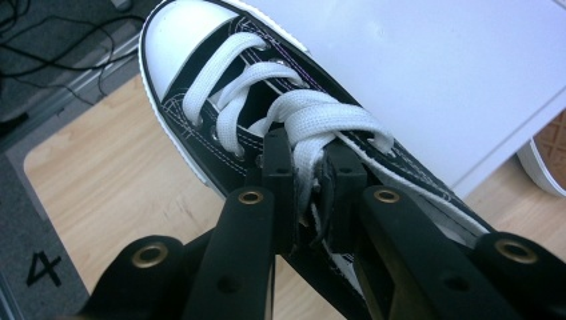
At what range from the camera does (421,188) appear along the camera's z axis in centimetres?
10.3

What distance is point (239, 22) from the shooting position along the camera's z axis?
0.161 meters

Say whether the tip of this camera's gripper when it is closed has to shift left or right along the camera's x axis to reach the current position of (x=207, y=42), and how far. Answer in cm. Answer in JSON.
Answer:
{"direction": "left", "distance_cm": 5.2}

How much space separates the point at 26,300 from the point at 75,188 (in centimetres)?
99.9

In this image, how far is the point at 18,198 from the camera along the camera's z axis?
114.7cm

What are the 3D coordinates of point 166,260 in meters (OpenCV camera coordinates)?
(-0.024, 0.021, 0.060)

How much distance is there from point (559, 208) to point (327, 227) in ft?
1.344

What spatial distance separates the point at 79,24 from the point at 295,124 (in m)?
1.609

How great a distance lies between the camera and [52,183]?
40.7 cm

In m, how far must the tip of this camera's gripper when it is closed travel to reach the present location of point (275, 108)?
0.038

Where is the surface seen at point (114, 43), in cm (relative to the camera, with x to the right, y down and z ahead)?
(-73.5, -51.0, 125.7)

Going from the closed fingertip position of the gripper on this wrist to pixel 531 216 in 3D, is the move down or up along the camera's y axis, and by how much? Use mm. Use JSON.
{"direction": "down", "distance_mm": 63}

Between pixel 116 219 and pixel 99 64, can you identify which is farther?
pixel 99 64

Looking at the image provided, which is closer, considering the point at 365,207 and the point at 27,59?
the point at 365,207

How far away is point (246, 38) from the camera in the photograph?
152 millimetres

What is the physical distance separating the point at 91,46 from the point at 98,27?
0.096m

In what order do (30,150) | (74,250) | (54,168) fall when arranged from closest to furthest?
(74,250) → (54,168) → (30,150)

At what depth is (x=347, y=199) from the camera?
88mm

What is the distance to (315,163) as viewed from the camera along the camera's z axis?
103 millimetres

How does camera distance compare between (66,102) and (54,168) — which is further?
(66,102)

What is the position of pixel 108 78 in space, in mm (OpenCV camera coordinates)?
(-734, -346, 1219)

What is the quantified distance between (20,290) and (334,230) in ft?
4.670

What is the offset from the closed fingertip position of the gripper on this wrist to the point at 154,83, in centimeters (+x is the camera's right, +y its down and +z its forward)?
(-8.3, -5.0, 5.1)

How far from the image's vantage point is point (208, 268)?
57mm

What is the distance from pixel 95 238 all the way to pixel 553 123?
571 millimetres

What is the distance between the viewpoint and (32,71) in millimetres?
1246

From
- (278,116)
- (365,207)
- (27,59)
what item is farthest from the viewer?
(27,59)
